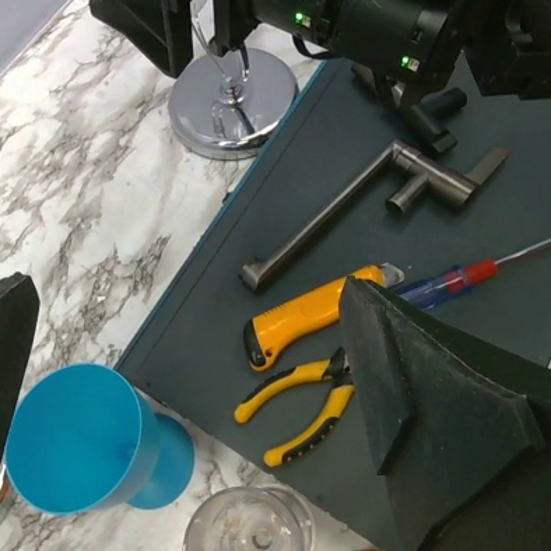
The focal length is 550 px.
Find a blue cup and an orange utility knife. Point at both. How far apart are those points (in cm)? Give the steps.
Blue cup: pixel (87, 446), depth ≈ 38.6 cm
Orange utility knife: pixel (301, 316), depth ≈ 43.2 cm
Difference in the image plane ≈ 18.0 cm
Depth difference = 43.2 - 38.6 = 4.6 cm
Total distance = √(difference in the image plane² + depth difference²) = √(18.0² + 4.6²) = 18.6 cm
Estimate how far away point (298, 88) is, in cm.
60.2
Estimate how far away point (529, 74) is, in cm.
24.9
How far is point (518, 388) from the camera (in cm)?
7.4
